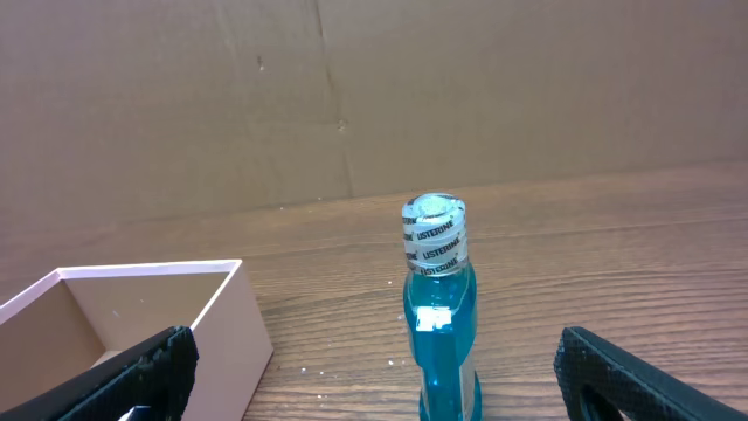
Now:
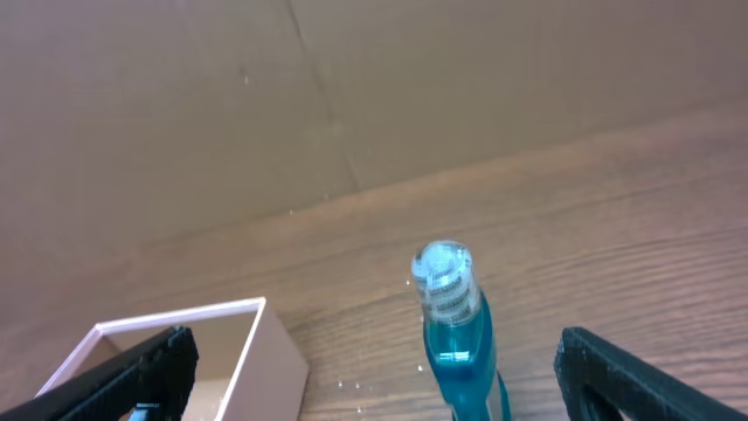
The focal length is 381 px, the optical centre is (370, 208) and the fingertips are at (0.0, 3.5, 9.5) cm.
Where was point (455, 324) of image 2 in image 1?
[440, 273]
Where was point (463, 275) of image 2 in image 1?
[455, 221]
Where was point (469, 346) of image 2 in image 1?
[450, 302]
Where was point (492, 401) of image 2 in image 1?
[466, 377]
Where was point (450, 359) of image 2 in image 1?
[428, 310]
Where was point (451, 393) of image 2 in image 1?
[424, 356]
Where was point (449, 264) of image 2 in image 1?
[441, 210]
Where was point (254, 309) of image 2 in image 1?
[226, 270]
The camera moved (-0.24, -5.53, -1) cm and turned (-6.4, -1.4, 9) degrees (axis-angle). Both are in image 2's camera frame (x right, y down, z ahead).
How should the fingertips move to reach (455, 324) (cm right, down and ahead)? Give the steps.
Match in image 1: (440, 273)
Lens distortion: small
Without the rotation = (440, 273) rotated by (6.4, 1.4, -9) degrees = (455, 218)
Disparity in y = 218 - 324 = -106 px
Pixels from centre = 218 - 208 = 10 px
Depth = (focal length * move down - pixels from centre * move ahead) / disparity = (381 * (-5.53) - 10 * (-1)) / (-106) = (-2106.93 - (-10)) / (-106) = -2096.93 / (-106) = 19.8 cm
Right of the camera = (x - centre x) * depth / focal length = (455 - 370) * 19.8 / 381 = 4.4 cm
Down from the camera = (y - centre y) * depth / focal length = (324 - 208) * 19.8 / 381 = 6.0 cm
From the fingertips = (right, down, depth) - fingertips = (4.4, 6.0, 19.8) - (0.0, 3.5, 9.5) = (4.4, 2.5, 10.3) cm
Would closing now pinch that exact spot? no
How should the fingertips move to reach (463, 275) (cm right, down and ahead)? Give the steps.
Match in image 1: (455, 221)
Lens distortion: small
Without the rotation = (455, 221) rotated by (6.4, 1.4, -9) degrees = (463, 164)
Disparity in y = 164 - 275 = -111 px
Pixels from centre = 164 - 208 = -44 px
Depth = (focal length * move down - pixels from centre * move ahead) / disparity = (381 * (-5.53) - (-44) * (-1)) / (-111) = (-2106.93 - 44) / (-111) = -2150.93 / (-111) = 19.4 cm
Right of the camera = (x - centre x) * depth / focal length = (463 - 370) * 19.4 / 381 = 4.7 cm
Down from the camera = (y - centre y) * depth / focal length = (275 - 208) * 19.4 / 381 = 3.4 cm
From the fingertips = (right, down, depth) - fingertips = (4.7, 3.4, 19.4) - (0.0, 3.5, 9.5) = (4.7, -0.1, 9.9) cm
Would closing now pinch that exact spot? no
